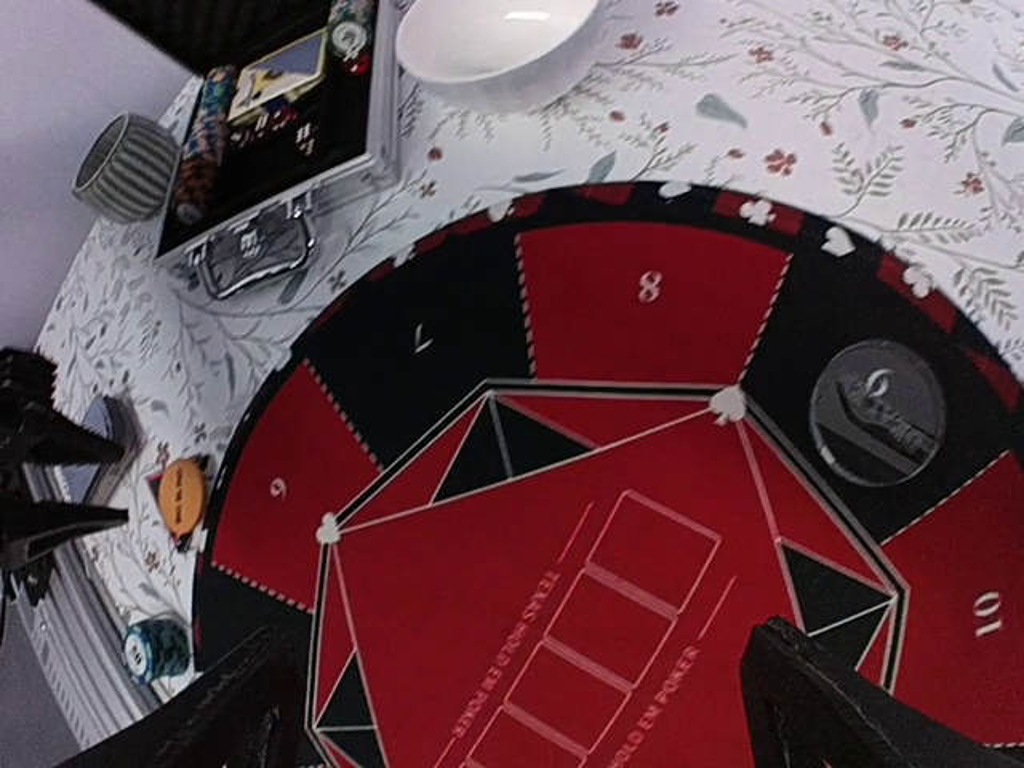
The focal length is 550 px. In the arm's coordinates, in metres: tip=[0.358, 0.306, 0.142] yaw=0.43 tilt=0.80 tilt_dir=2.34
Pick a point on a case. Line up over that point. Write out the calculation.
Case: pixel (258, 236)
Spot straight below the gripper: (622, 593)
Offset right in the image: about -0.208 m
Offset up in the image: about 0.209 m
Image right, in the arm's axes = (cos(yaw), sin(yaw)) = (cos(0.43), sin(0.43)) = (0.909, 0.417)
Image up, in the arm's axes = (-sin(yaw), cos(yaw)) = (-0.417, 0.909)
Move = offset right * image right + offset up * image up = -0.208 * (0.909, 0.417) + 0.209 * (-0.417, 0.909) = (-0.276, 0.103) m
Goal = tip + move = (0.358, 0.306) + (-0.276, 0.103) = (0.082, 0.409) m
Distance to move = sqrt((-0.276)^2 + 0.103^2) = 0.295 m
Lined up before moving (within 0.02 m)? 0.295 >= 0.02, so no
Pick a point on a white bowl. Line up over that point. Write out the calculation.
White bowl: pixel (485, 55)
Spot straight below the gripper: (622, 593)
Offset right in the image: about -0.047 m
Offset up in the image: about 0.290 m
Image right, in the arm's axes = (cos(yaw), sin(yaw)) = (cos(0.43), sin(0.43)) = (0.909, 0.417)
Image up, in the arm's axes = (-sin(yaw), cos(yaw)) = (-0.417, 0.909)
Move = offset right * image right + offset up * image up = -0.047 * (0.909, 0.417) + 0.290 * (-0.417, 0.909) = (-0.164, 0.244) m
Goal = tip + move = (0.358, 0.306) + (-0.164, 0.244) = (0.194, 0.550) m
Distance to move = sqrt((-0.164)^2 + 0.244^2) = 0.294 m
Lined up before moving (within 0.02 m)? 0.294 >= 0.02, so no
